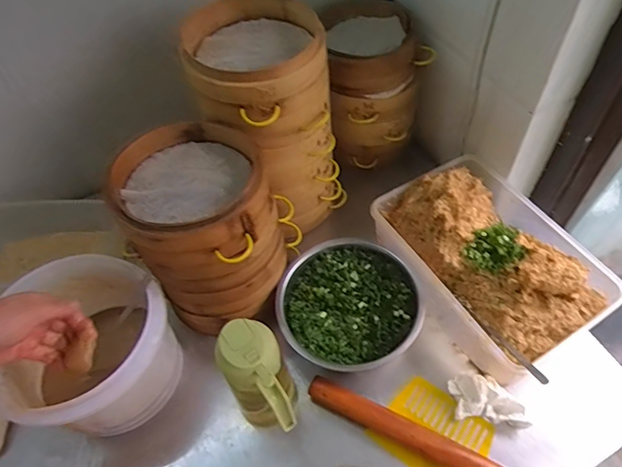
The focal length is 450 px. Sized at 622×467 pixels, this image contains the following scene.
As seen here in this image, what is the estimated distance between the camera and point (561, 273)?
0.58 meters

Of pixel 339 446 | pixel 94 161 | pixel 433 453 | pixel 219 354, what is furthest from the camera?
pixel 94 161

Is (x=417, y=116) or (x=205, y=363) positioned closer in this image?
(x=205, y=363)

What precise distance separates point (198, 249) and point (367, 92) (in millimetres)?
380

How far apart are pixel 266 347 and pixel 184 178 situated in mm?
224

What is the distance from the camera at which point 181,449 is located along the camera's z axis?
1.917 ft

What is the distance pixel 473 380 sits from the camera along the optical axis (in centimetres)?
58.0

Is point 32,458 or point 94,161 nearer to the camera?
point 32,458

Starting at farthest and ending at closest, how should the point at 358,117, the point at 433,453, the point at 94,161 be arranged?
the point at 94,161, the point at 358,117, the point at 433,453

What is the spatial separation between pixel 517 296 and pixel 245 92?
0.44 m

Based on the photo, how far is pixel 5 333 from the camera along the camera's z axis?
0.45m

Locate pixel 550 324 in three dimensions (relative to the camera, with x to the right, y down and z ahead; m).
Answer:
(0.324, 0.123, 0.589)

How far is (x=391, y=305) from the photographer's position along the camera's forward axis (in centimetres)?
63.8

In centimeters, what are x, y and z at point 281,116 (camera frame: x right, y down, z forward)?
(-3.5, -14.2, 55.7)

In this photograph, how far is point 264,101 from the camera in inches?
21.05

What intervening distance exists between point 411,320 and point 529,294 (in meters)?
0.17

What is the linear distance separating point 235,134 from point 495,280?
0.41m

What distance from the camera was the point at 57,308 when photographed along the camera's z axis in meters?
0.48

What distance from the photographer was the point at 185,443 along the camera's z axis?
588 mm

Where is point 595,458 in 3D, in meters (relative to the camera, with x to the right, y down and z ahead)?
(0.351, 0.278, 0.532)

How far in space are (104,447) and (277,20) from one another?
0.59 m

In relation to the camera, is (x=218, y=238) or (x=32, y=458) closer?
(x=218, y=238)

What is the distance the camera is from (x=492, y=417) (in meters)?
0.57
